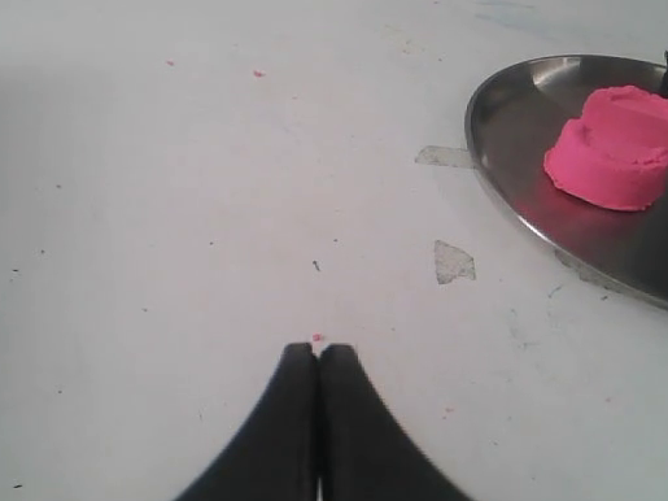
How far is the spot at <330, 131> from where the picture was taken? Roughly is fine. 42 centimetres
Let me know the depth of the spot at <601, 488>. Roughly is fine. 27 centimetres
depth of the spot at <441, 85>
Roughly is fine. 49 centimetres
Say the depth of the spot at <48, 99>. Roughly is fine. 41 centimetres
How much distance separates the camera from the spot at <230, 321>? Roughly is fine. 30 centimetres
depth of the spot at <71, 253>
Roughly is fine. 32 centimetres
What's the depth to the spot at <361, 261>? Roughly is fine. 34 centimetres
